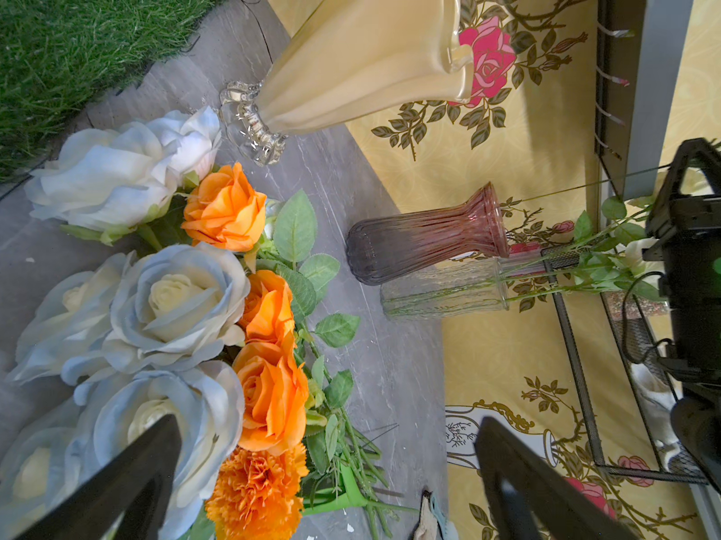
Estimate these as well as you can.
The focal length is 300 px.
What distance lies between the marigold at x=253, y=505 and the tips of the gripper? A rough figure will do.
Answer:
15 centimetres
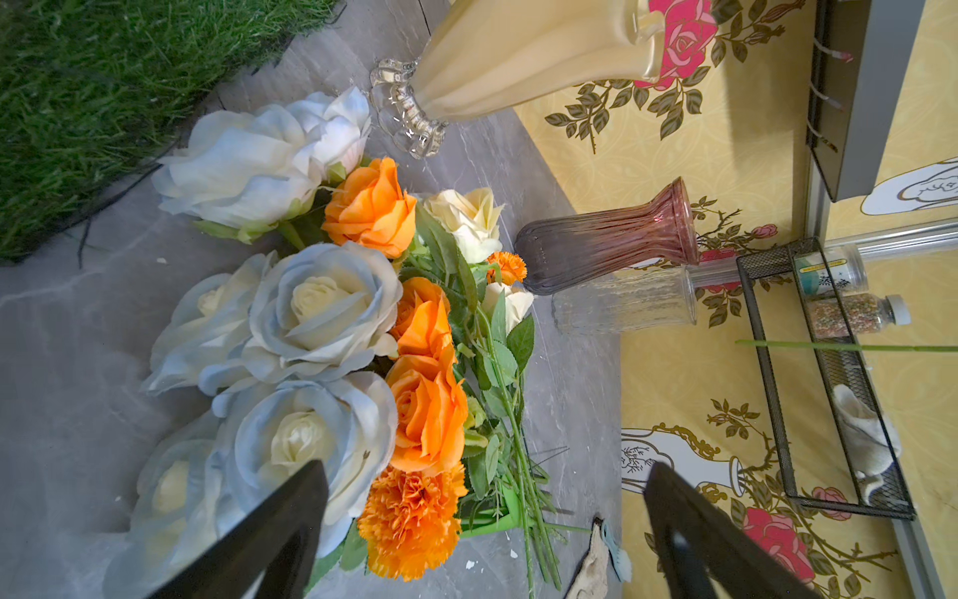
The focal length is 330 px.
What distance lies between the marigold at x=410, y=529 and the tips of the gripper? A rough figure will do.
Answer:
15 centimetres
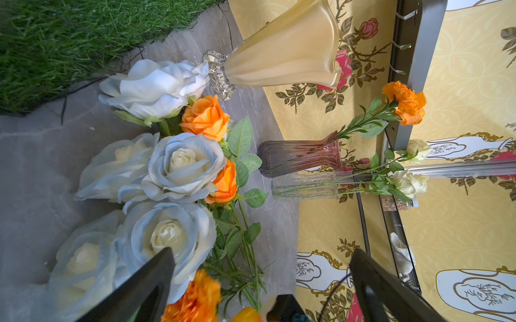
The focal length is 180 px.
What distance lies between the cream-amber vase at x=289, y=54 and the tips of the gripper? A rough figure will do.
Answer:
27 centimetres
